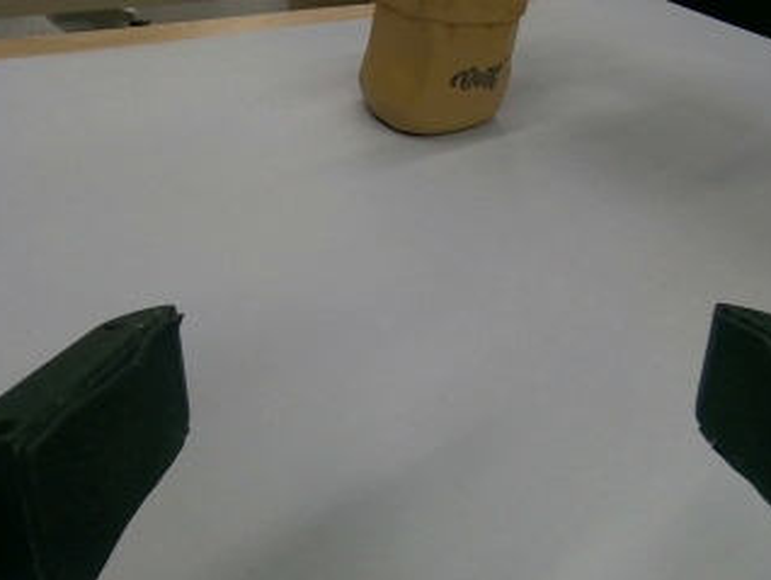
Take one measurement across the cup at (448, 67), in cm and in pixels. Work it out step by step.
Actual size ~ 8.0 cm
Endpoints: (362, 67), (510, 67)
Size in the image = 510 - 362 = 148 px
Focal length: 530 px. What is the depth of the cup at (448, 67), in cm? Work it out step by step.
Distance = focal length * actual size / size in the image = 530 * 8.0 / 148 = 28.6 cm
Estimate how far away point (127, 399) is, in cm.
7.0
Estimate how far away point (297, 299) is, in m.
0.19
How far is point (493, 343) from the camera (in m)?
0.18
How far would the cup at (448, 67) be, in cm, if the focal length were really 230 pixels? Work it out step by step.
Distance = focal length * actual size / size in the image = 230 * 8.0 / 148 = 12.4 cm
